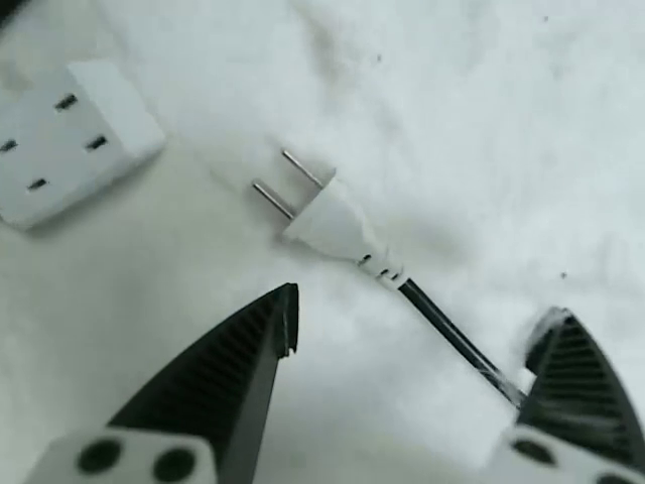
In this picture, how far from the camera is the point at (147, 364)?
168 millimeters
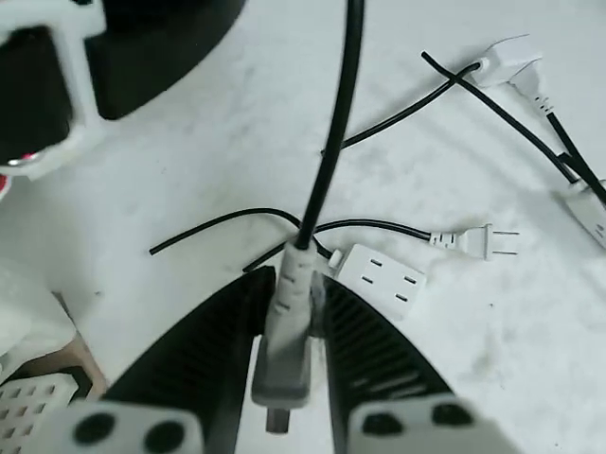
In this picture, how far from the camera is the point at (258, 189)?
295 millimeters
